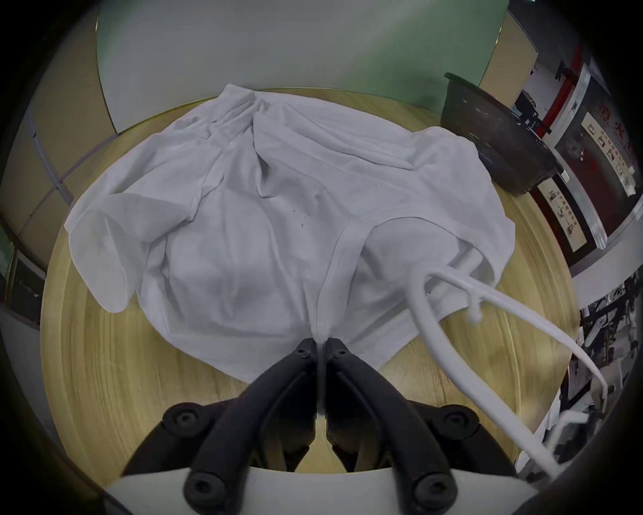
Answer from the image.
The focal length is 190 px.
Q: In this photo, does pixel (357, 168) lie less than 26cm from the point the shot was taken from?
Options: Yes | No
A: Yes
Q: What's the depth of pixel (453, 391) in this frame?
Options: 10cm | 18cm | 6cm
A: 10cm
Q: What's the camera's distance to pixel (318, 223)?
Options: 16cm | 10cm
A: 16cm
